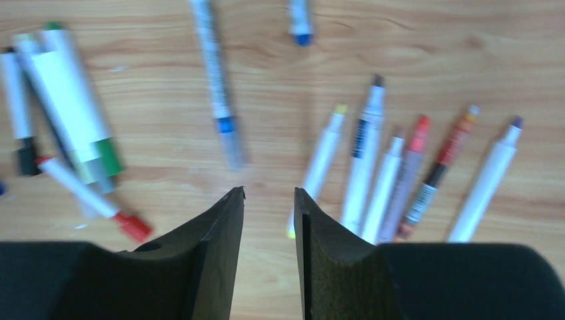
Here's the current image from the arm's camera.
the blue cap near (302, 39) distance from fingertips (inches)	4.4
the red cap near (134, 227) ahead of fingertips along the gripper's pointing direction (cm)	3.2
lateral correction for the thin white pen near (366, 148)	right
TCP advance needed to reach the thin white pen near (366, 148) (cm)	6.0
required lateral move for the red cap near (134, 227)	left
